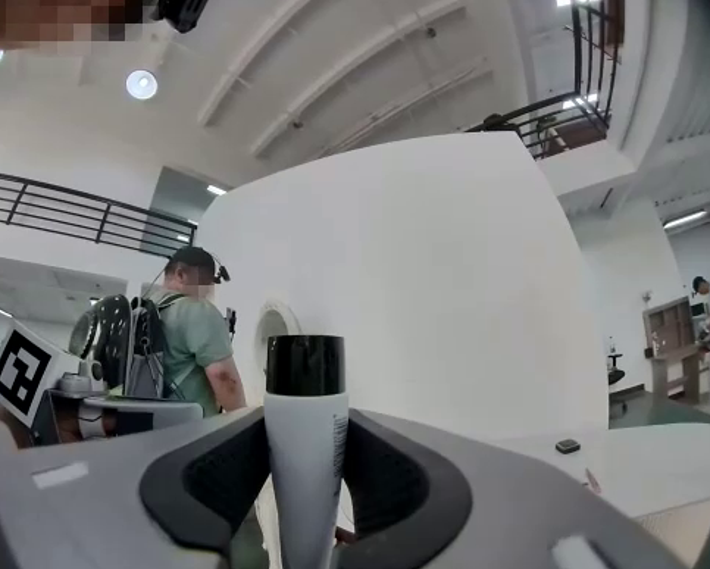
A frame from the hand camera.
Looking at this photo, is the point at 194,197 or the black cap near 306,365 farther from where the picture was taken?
the point at 194,197
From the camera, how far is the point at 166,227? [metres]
3.006 metres
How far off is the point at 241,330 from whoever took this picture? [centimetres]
173.9 centimetres
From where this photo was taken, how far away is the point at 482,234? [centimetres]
89.6 centimetres
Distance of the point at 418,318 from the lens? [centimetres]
97.7 centimetres
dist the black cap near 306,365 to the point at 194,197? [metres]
5.270 metres
